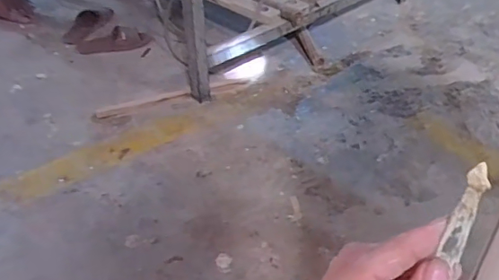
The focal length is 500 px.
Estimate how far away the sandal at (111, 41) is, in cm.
162.4
